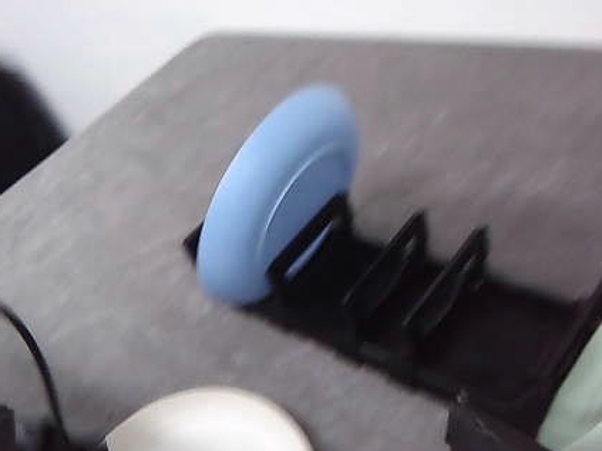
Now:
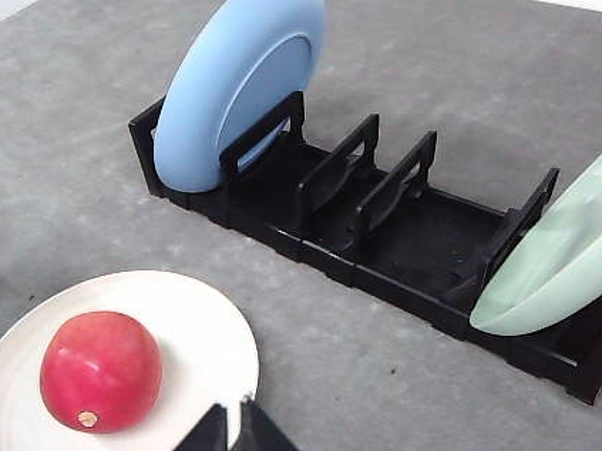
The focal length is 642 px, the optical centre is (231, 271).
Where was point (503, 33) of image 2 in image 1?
[564, 88]
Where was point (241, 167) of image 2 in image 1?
[291, 274]
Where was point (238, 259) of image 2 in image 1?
[300, 366]
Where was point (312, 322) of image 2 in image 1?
[376, 434]
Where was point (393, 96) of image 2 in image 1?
[450, 170]
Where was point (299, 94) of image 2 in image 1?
[341, 197]
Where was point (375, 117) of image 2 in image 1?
[421, 213]
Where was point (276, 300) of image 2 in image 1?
[339, 411]
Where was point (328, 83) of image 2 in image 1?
[381, 164]
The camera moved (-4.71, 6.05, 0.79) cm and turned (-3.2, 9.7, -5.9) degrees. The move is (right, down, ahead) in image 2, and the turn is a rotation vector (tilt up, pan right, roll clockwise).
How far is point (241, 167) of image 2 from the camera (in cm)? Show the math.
Match in image 1: (291, 274)
Lens distortion: small
Corrected for the turn = (291, 274) rotated by (3.2, -9.7, 5.9) degrees = (183, 239)
Disparity in y = 239 - 167 = 72 px
Pixels from centre = 239 - 271 = -32 px
Depth = (focal length · move down - pixels from centre · move ahead) / disparity = (642 · 6.05 - (-32) · 0.79) / 72 = (3884.1 - (-25.28)) / 72 = 3909.38 / 72 = 54.3 cm
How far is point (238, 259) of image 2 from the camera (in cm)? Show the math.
Match in image 1: (300, 366)
Lens distortion: small
Corrected for the turn = (300, 366) rotated by (3.2, -9.7, 5.9) degrees = (183, 330)
Disparity in y = 330 - 259 = 71 px
Pixels from centre = 330 - 271 = 59 px
Depth = (focal length · move down - pixels from centre · move ahead) / disparity = (642 · 6.05 - 59 · 0.79) / 71 = (3884.1 - 46.61) / 71 = 3837.49 / 71 = 54.0 cm
